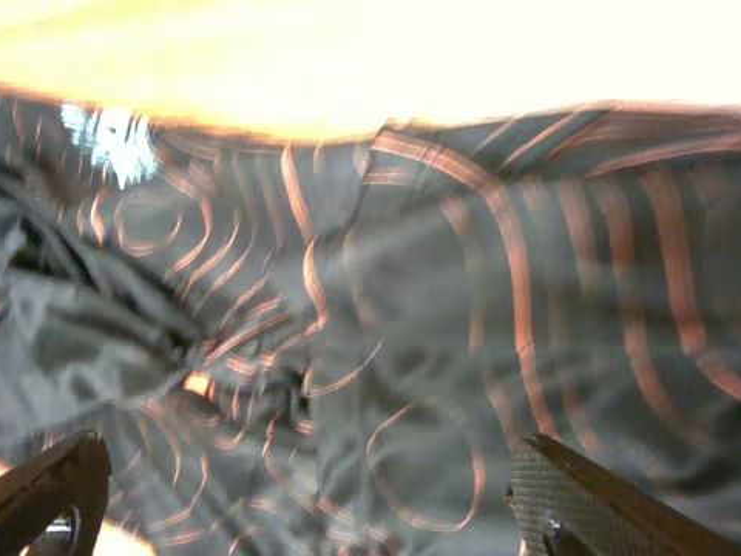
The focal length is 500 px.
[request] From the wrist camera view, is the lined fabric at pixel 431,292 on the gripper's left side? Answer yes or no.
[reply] No
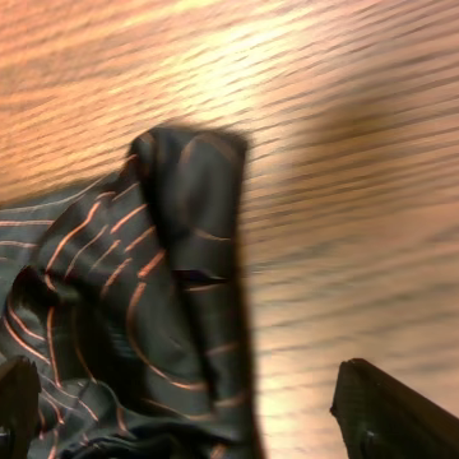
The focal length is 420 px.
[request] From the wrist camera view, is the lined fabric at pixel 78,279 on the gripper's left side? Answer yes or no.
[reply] Yes
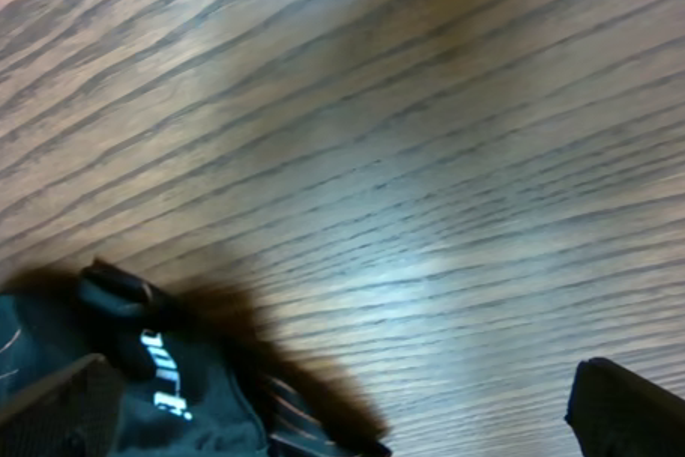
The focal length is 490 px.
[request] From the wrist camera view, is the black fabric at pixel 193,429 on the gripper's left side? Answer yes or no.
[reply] Yes
